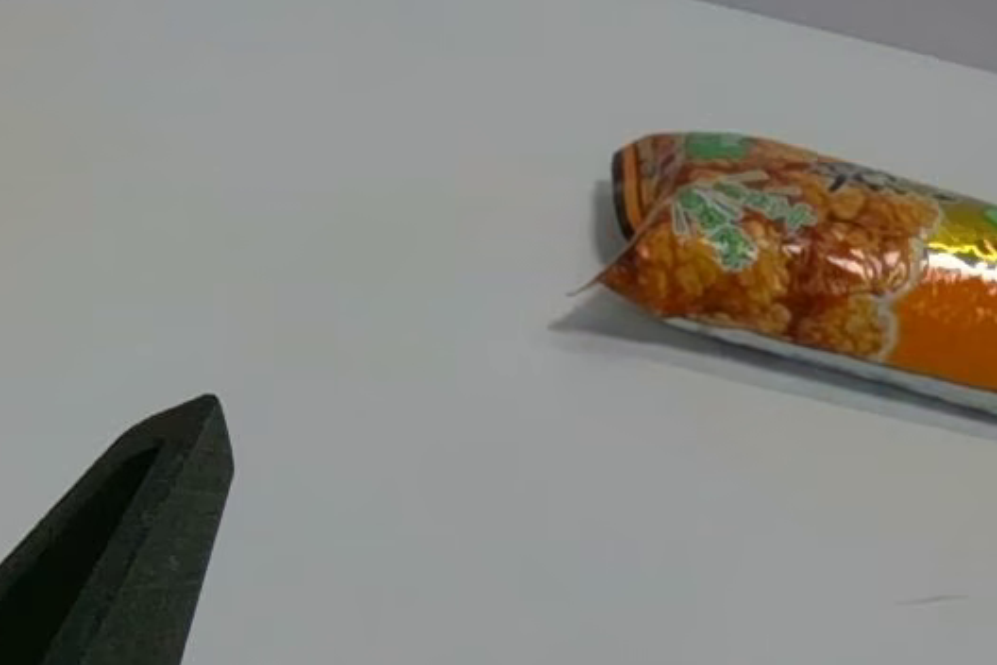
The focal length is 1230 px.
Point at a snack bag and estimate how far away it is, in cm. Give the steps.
Location: (831, 265)
Opposite edges: (933, 395), (979, 200)
Size in pixels = sqrt((979 - 933)^2 + (395 - 200)^2) = 200 px
True size: about 5.9 cm
Depth = focal length * true size / size in pixels = 1230 * 5.9 / 200 = 36.3 cm
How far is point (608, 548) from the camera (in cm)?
28.3
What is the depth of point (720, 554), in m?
0.29
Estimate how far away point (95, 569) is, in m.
0.09
